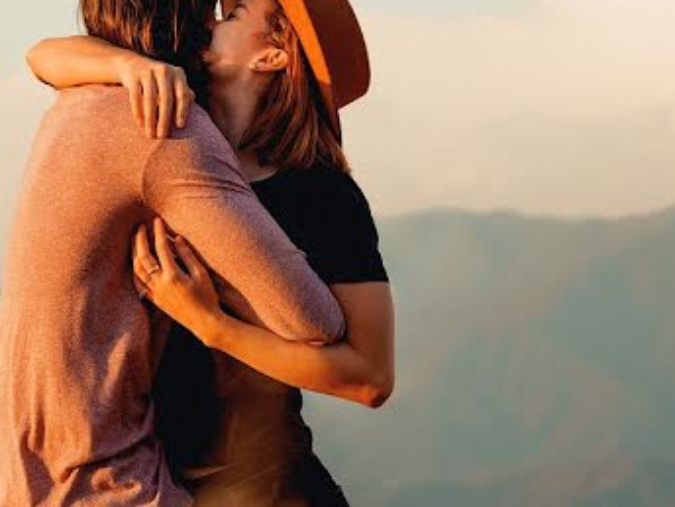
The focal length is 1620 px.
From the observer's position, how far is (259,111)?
2730 mm

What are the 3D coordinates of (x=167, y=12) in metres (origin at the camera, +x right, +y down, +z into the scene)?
(-0.27, -0.39, 2.60)

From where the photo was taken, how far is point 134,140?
95.5 inches

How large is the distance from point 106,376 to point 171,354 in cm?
16

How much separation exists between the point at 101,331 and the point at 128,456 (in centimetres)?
20

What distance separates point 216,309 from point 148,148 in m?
0.27

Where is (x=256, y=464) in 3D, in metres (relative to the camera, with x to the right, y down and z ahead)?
(-0.13, 0.34, 2.63)

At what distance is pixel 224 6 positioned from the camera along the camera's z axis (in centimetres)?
287

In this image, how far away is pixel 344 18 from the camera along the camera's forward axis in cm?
278

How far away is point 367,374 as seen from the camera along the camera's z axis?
2.54m

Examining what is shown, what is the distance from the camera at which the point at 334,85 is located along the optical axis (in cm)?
278

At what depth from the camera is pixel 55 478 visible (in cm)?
252

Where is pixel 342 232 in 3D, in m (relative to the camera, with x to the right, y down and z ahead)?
(0.01, -0.03, 2.62)

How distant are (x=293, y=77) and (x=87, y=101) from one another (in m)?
0.38

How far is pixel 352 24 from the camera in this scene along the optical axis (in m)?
2.79

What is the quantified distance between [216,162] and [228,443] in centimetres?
49

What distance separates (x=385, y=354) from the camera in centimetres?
260

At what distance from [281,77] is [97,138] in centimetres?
42
